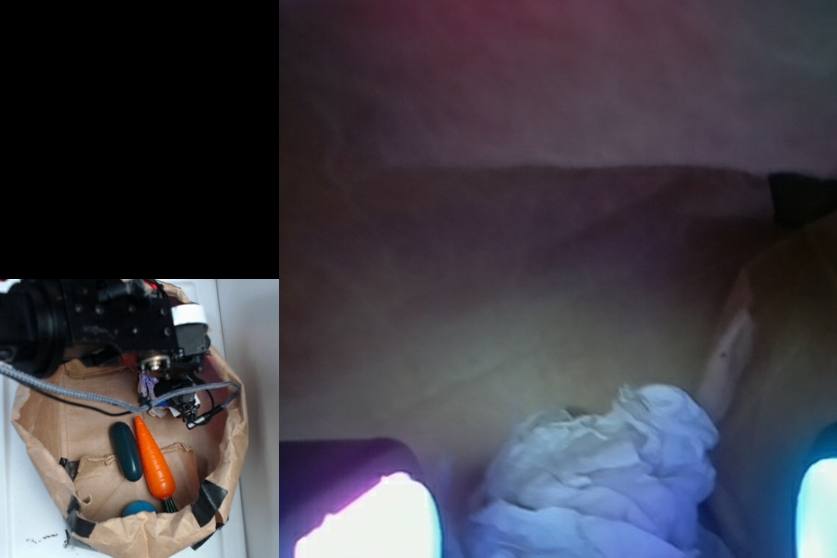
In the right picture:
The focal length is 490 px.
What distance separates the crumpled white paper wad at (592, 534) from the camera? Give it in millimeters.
about 67 mm
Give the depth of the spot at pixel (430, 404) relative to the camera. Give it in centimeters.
about 10.8 cm
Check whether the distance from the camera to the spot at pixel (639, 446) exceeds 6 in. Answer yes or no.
no
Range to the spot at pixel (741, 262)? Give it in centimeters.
about 11.1 cm
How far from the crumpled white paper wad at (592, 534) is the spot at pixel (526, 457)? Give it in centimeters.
about 1.7 cm
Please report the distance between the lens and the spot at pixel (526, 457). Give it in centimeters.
about 7.9 cm
